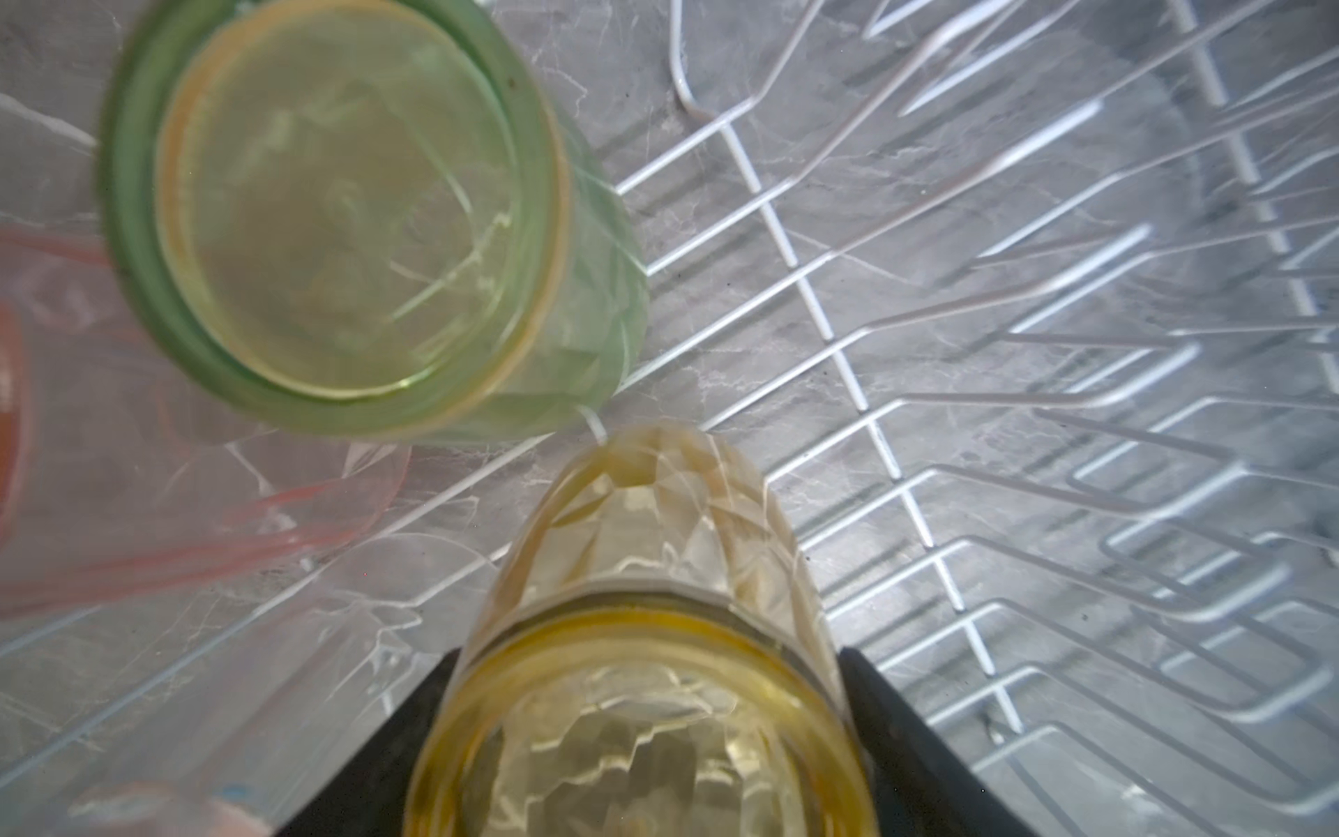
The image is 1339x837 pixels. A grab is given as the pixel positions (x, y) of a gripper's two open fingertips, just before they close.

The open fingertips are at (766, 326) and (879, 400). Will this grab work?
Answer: No

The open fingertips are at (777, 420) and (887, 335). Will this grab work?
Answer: Yes

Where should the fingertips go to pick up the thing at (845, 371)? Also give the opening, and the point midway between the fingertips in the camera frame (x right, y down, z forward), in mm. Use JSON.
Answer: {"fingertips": [[799, 394], [859, 355]], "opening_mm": 26, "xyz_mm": [66, -12, 175]}

